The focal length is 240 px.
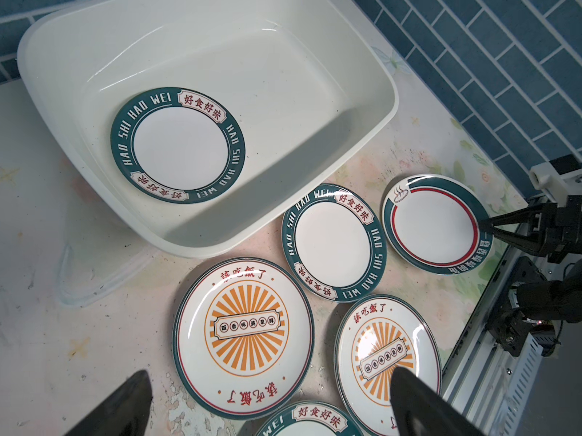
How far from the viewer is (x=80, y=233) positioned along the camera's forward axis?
11.03 inches

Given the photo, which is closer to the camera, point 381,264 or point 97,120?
point 97,120

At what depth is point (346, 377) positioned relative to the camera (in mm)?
339

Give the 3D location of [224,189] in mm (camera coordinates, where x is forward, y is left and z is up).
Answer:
(335, 93, 35)

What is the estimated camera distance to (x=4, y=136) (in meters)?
0.285

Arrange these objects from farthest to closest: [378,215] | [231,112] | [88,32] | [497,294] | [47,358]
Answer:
[497,294], [378,215], [231,112], [88,32], [47,358]

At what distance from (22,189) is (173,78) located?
24.7 cm

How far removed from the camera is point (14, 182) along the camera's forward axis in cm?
27.3

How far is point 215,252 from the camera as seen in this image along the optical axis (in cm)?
24.4

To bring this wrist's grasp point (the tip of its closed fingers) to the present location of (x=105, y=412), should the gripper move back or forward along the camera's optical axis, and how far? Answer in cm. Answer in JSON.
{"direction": "back", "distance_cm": 3.2}

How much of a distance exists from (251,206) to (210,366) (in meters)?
0.205

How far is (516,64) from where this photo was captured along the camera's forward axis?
0.574m

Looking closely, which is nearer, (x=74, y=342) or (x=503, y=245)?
(x=74, y=342)

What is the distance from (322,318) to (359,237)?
13.9 centimetres

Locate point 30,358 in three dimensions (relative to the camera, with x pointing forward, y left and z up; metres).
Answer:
(0.229, 0.276, -0.138)

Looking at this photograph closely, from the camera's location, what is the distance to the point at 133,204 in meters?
0.296

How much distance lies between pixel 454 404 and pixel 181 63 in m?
0.661

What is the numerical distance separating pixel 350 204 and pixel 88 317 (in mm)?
389

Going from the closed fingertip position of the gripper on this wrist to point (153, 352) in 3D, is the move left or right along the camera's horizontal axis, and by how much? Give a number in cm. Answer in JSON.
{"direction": "left", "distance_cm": 15.5}

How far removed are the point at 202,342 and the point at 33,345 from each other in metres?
0.175

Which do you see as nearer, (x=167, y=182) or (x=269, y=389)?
(x=269, y=389)

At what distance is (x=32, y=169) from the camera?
11.18 inches

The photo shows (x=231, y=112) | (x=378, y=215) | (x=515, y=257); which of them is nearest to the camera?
(x=231, y=112)

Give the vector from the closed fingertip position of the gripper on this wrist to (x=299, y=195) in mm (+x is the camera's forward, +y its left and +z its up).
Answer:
(210, -17, 80)

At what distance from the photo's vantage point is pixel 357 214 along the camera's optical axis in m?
0.422

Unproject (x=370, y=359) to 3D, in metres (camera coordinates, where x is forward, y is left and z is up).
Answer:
(0.362, -0.116, -0.196)

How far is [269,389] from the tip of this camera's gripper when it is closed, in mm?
251
